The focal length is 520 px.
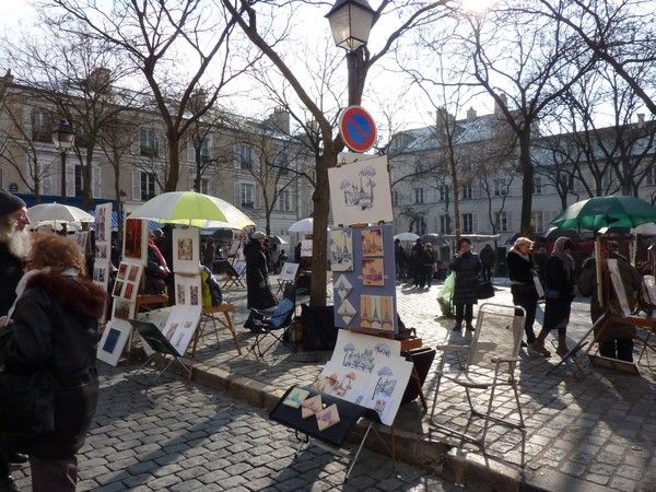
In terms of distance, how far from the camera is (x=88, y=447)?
14.7 feet

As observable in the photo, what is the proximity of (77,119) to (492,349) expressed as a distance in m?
18.7

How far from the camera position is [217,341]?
8.71 metres

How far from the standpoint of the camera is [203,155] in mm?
40312

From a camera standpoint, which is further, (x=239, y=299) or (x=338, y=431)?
(x=239, y=299)

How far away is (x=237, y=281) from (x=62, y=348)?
15863 mm

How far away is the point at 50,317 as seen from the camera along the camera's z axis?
9.02ft

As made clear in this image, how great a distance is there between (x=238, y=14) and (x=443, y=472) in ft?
26.1

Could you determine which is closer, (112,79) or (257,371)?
(257,371)

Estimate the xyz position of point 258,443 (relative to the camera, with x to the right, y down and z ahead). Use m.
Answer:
(-0.61, 1.75, 4.63)

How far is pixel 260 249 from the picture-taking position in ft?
35.7

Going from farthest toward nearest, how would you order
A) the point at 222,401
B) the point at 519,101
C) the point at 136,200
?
the point at 136,200 > the point at 519,101 > the point at 222,401

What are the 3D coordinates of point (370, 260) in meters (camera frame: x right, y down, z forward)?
(0.38, 0.13, 4.68)

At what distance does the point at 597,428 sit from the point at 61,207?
12.1 metres

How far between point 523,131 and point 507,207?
4108 centimetres

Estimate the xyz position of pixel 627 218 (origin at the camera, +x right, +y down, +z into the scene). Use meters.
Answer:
(5.36, -0.50, 9.38)

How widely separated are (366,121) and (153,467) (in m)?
3.50

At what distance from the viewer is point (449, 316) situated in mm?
11391

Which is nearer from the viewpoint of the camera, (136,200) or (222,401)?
(222,401)

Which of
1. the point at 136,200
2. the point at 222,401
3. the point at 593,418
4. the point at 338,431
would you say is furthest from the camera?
the point at 136,200

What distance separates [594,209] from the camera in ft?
27.0

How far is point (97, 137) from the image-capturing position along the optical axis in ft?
64.7

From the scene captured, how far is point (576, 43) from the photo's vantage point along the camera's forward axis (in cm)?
1351
